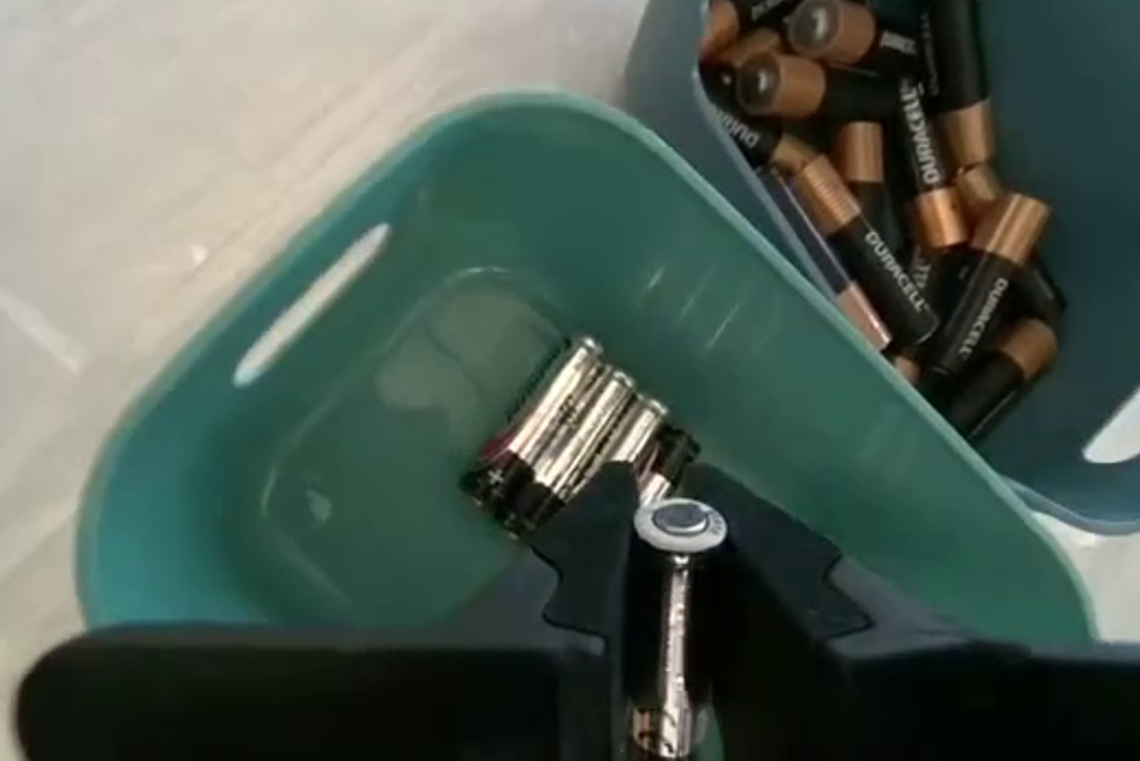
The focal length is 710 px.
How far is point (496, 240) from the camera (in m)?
0.139
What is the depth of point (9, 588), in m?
0.127
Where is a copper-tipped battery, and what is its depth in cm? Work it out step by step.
Pixel: (1013, 224)
Edge pixels: (938, 373), (1028, 195)
Size in the image = sqrt((1028 - 938)**2 + (373 - 195)**2) = 199 px
True size ~ 5.1 cm
Depth = focal length * true size / size in the image = 710 * 5.1 / 199 = 18.2 cm
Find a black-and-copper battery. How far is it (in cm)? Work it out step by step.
Pixel: (950, 27)
Edge pixels: (926, 72), (984, 65)
Size in the image = sqrt((984 - 926)**2 + (72 - 65)**2) = 58 px
True size ~ 1.4 cm
Depth = focal length * true size / size in the image = 710 * 1.4 / 58 = 17.1 cm
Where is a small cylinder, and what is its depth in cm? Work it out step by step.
Pixel: (790, 84)
Edge pixels: (813, 114), (816, 62)
Size in the image = sqrt((816 - 813)**2 + (114 - 62)**2) = 52 px
True size ~ 1.2 cm
Depth = focal length * true size / size in the image = 710 * 1.2 / 52 = 16.4 cm
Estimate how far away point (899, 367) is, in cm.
17.0
